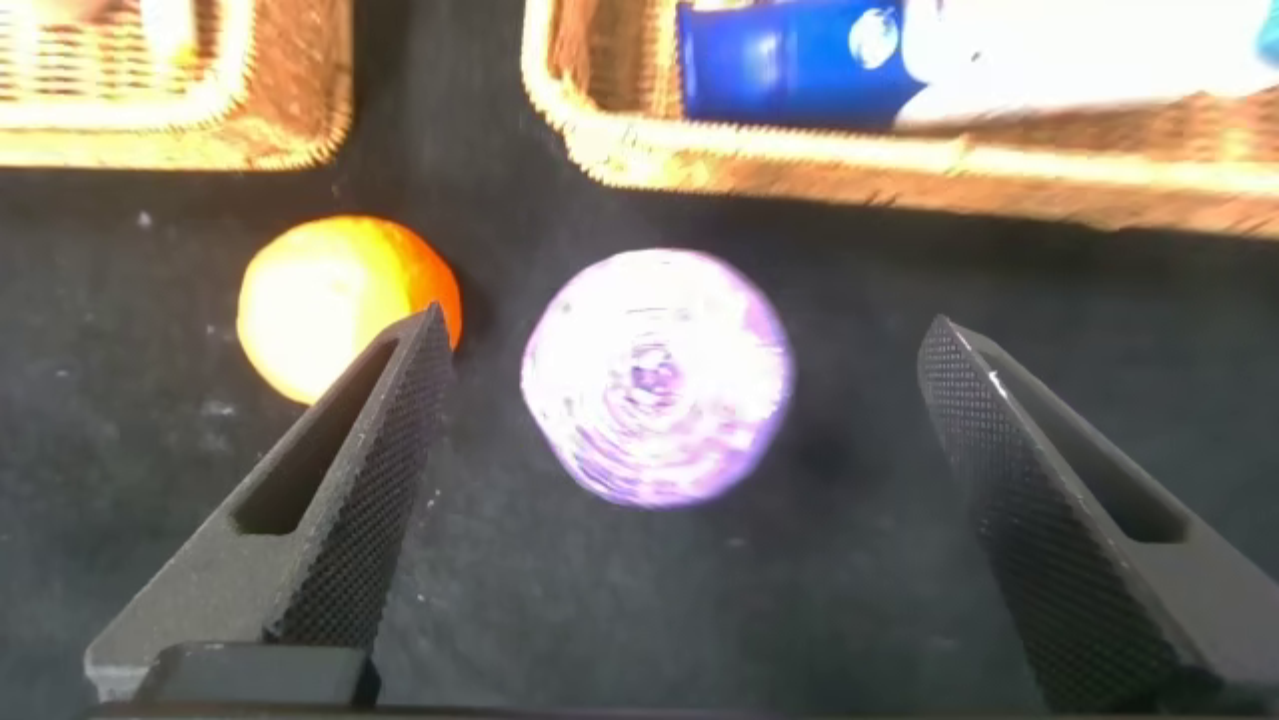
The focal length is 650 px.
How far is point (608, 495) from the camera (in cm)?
16.3
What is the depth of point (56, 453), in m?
0.294
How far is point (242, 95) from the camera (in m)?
0.211
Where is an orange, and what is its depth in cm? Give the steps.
Pixel: (320, 301)
Opposite edges: (238, 341), (443, 260)
Apparent span = sqrt((443 - 238)**2 + (341 - 260)**2) = 220 px
Actual span ~ 7.5 cm
Distance = focal length * actual span / apparent span = 650 * 7.5 / 220 = 22.2 cm
